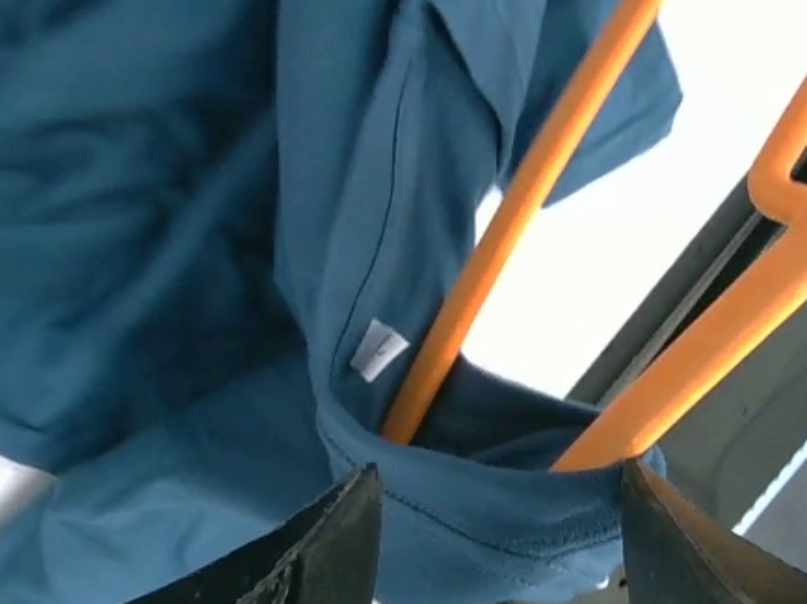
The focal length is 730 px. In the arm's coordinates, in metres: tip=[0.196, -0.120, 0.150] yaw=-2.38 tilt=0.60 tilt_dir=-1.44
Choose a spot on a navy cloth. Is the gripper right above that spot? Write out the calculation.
Navy cloth: pixel (196, 158)
Where the gripper would land: (498, 480)
Error right in the picture ≈ -0.049 m
Error up in the picture ≈ 0.053 m
Picture right, in the arm's axes = (cos(yaw), sin(yaw)) = (cos(-2.38), sin(-2.38)) = (-0.724, -0.690)
Picture up, in the arm's axes = (-sin(yaw), cos(yaw)) = (0.690, -0.724)
Move = error right × picture right + error up × picture up = -0.049 × (-0.724, -0.690) + 0.053 × (0.690, -0.724) = (0.072, -0.005) m
Goal = tip + move = (0.196, -0.120) + (0.072, -0.005) = (0.268, -0.125) m
Distance to move = √(0.072² + (-0.005)²) = 0.072 m
Lined up (within 0.02 m)? 0.072 ≥ 0.02, so no
